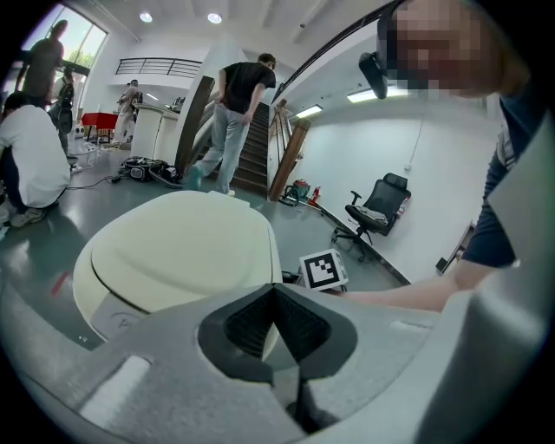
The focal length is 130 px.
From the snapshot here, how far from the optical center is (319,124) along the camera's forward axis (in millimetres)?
3276

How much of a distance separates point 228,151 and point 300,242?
3.497 ft

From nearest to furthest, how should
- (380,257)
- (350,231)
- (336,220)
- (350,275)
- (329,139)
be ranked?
1. (350,275)
2. (380,257)
3. (350,231)
4. (336,220)
5. (329,139)

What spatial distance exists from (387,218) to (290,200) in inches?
60.61

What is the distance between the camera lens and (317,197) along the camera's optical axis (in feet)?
9.464

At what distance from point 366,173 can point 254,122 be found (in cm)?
299.2

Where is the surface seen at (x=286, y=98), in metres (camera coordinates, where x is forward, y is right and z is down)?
(2.754, 0.294, -3.248)

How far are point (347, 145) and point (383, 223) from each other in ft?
6.412

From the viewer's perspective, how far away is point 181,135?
1.216m

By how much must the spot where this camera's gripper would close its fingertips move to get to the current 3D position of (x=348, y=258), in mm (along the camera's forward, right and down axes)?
(1127, 750, 359)

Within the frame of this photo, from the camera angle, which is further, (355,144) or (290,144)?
(355,144)

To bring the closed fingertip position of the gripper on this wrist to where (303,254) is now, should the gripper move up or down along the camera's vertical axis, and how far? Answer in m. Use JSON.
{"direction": "down", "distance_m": 0.229}

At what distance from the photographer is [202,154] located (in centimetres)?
175.0

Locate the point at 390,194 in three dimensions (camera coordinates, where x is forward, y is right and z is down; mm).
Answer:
(1366, 1496, -324)

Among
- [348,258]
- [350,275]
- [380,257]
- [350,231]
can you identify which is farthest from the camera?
[350,231]

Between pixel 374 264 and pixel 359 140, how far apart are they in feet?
7.347

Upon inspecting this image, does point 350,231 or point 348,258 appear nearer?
point 348,258

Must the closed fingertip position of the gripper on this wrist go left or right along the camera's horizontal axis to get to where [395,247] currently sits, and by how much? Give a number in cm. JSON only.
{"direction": "right", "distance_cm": 151.2}

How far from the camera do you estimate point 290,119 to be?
147.83 inches

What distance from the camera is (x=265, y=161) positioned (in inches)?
94.29

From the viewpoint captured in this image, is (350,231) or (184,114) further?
(350,231)

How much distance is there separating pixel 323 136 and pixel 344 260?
128.45 inches

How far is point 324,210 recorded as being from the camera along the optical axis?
8.579ft

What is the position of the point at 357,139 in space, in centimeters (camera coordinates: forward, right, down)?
(207.0, 159.9, -157.0)

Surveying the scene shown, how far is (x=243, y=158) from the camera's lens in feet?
6.971

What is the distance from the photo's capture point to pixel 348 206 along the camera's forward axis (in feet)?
4.706

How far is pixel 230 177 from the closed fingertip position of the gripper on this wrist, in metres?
1.284
